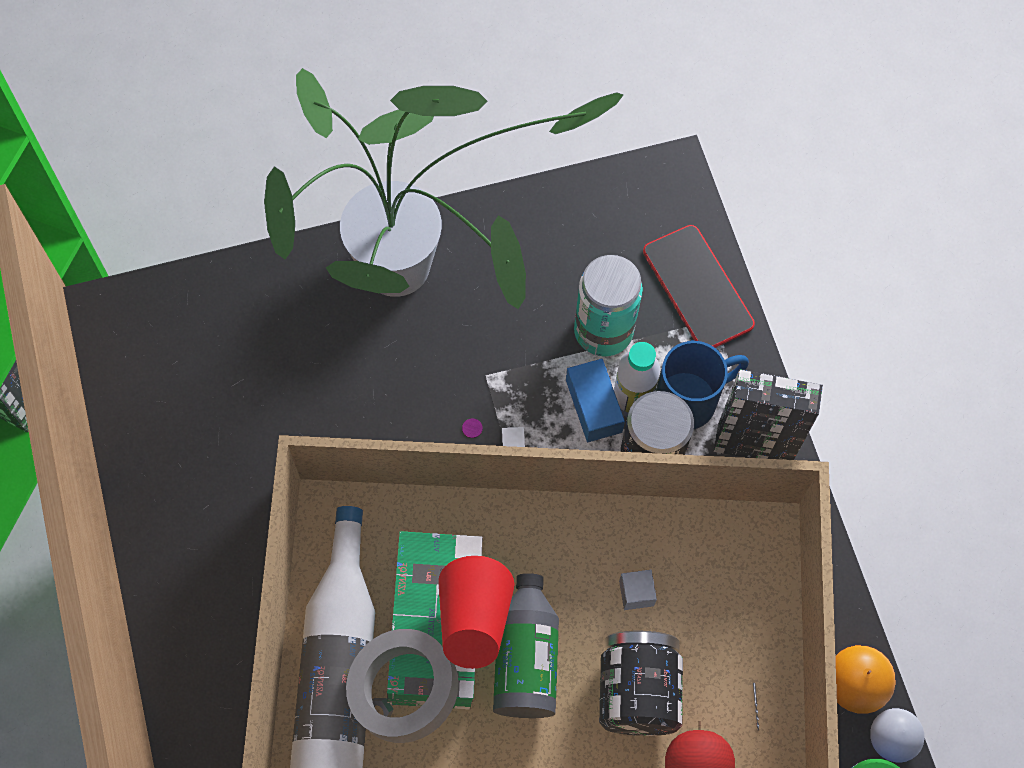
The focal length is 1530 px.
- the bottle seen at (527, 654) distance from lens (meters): 1.63
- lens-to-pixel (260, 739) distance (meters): 1.57
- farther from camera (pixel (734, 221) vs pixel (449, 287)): pixel (734, 221)
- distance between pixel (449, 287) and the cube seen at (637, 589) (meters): 0.44
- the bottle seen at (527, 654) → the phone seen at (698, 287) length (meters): 0.51
